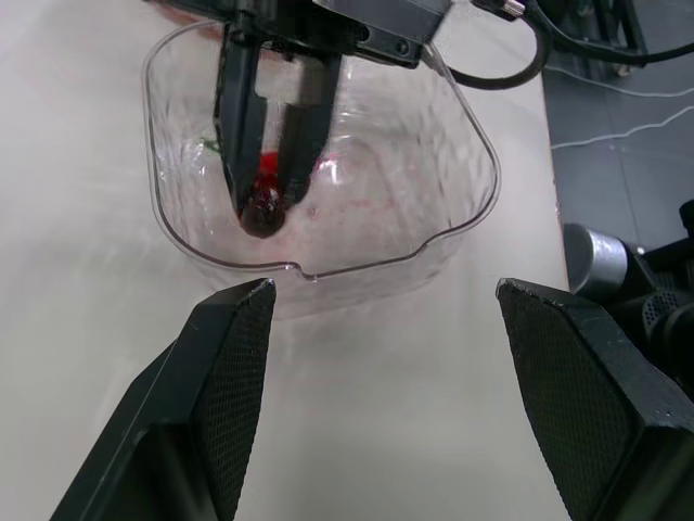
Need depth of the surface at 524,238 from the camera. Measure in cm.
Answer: Roughly 27.9 centimeters from the viewpoint.
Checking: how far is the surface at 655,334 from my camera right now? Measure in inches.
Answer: Around 13.1 inches.
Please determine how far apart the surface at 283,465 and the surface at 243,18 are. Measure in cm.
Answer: 17.9 centimeters or so.
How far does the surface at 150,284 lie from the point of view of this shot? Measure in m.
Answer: Depth: 0.227 meters.
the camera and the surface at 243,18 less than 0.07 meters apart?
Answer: no
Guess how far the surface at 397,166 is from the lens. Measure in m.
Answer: I'd say 0.293 meters.
